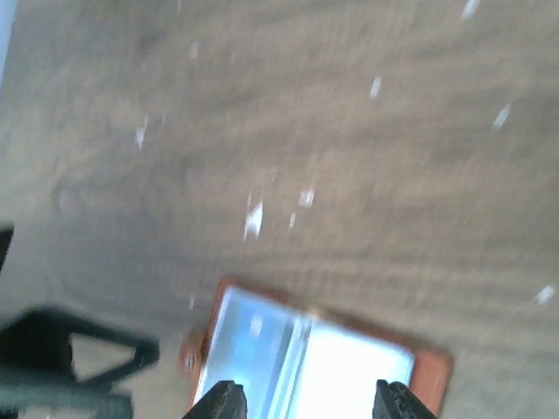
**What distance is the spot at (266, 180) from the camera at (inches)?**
About 12.2 in.

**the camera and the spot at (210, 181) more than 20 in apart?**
No.

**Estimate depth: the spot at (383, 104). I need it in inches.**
Roughly 10.4 in.

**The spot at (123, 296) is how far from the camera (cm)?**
Roughly 38.4 cm from the viewpoint.

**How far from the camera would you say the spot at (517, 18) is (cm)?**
Close to 22.7 cm.

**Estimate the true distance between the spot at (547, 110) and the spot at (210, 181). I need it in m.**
Around 0.220 m, point to point.

